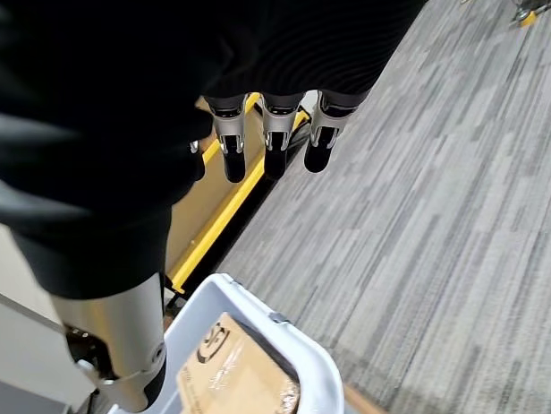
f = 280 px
<question>How far does the camera sit from the spot at (121, 350)?</question>
<answer>Approximately 7.6 cm.</answer>
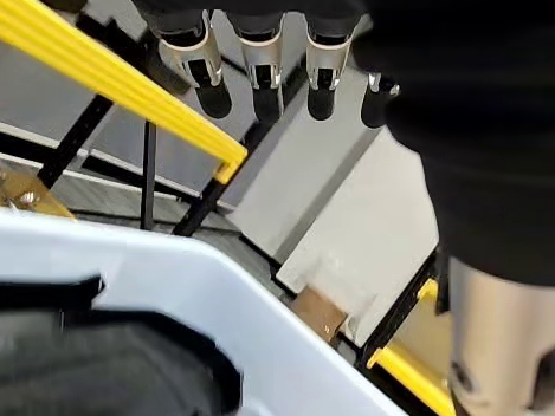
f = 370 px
<question>How far does the camera sit from the spot at (459, 255)?</question>
<answer>Approximately 6.4 cm.</answer>
